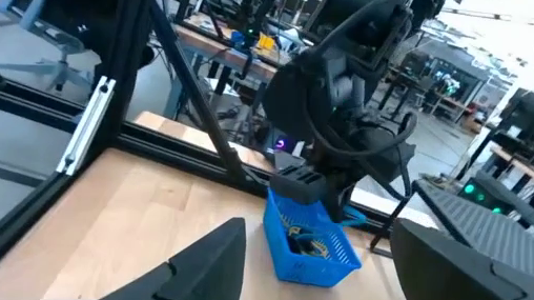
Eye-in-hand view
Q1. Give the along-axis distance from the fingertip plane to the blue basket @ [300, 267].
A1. 27.3 centimeters

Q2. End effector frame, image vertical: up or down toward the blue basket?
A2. down

